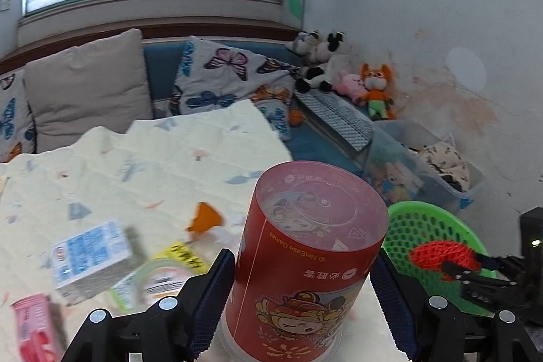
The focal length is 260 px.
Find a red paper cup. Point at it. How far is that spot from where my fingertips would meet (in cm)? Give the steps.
Where the fingertips would meet: at (300, 254), depth ≈ 13.1 cm
Red paper cup: at (316, 223), depth ≈ 9.0 cm
Ahead = object depth − fingertip depth = 9.0 − 13.1 = -4.1 cm
Right of the fingertips ≈ 0.6 cm
Down from the fingertips ≈ -2.2 cm
Total distance = √(ahead² + right² + down²) = √((-4.1)² + 0.6² + (-2.2)²) = 4.7 cm
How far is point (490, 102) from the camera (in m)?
0.746
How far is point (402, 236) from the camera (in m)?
0.513
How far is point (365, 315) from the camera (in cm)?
28.4
